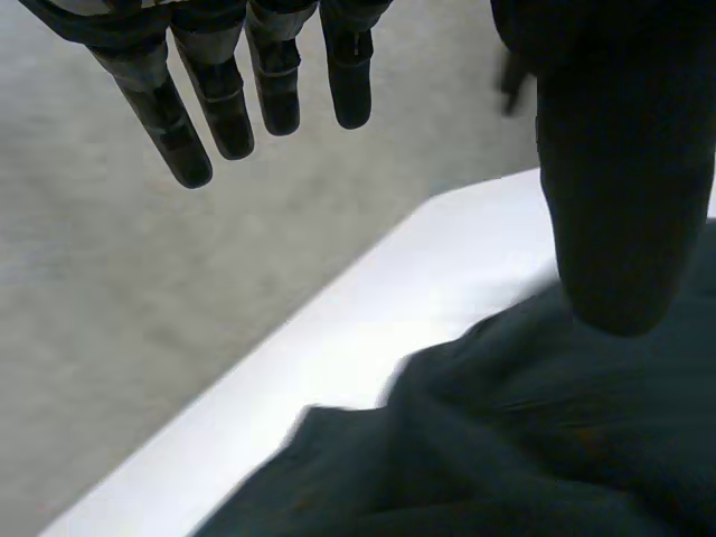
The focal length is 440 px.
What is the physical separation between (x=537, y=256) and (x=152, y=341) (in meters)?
0.526

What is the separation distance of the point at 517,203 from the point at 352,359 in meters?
0.361

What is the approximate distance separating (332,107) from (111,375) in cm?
59.1

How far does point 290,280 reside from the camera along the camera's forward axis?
0.764 m

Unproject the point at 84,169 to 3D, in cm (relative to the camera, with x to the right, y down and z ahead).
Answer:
(-36.9, -13.8, 58.6)

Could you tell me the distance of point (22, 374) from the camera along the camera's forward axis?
53.5cm

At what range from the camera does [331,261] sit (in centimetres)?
81.8

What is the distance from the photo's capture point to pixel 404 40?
3.167 feet

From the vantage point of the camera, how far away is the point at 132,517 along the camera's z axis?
1.511 feet

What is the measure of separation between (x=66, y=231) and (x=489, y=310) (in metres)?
0.538

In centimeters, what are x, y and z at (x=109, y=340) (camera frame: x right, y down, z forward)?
(-34.0, 9.3, 59.3)

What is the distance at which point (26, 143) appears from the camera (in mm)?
549

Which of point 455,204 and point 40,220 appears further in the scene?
point 455,204

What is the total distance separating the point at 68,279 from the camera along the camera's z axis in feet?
1.866

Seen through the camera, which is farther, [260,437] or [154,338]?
[154,338]

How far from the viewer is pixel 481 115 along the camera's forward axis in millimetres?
1121

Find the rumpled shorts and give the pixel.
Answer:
(503, 449)

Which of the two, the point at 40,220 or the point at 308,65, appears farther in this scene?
the point at 308,65
